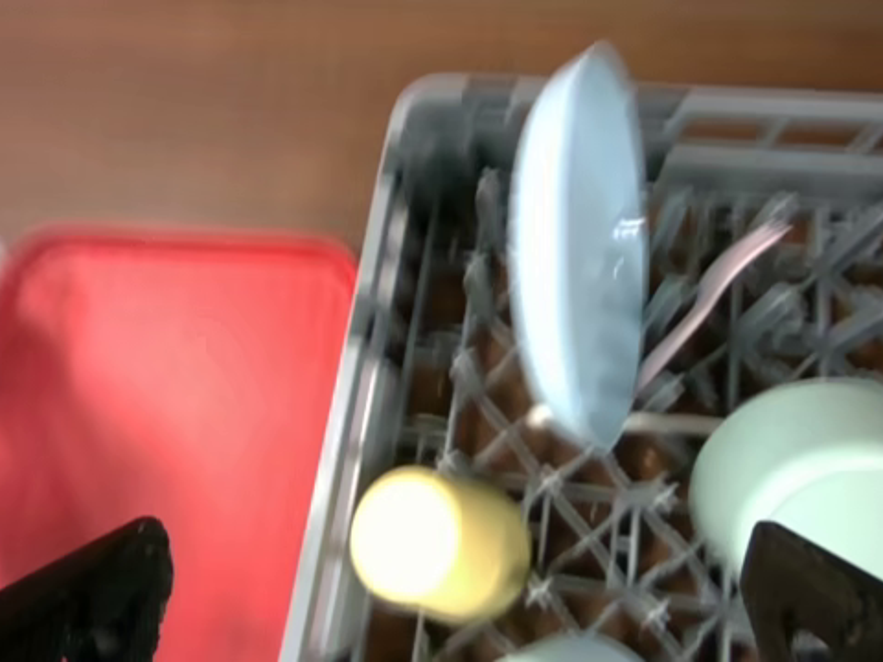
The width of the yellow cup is 0.065m.
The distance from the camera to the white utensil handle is 0.321m.
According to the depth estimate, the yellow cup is 0.262m from the camera.
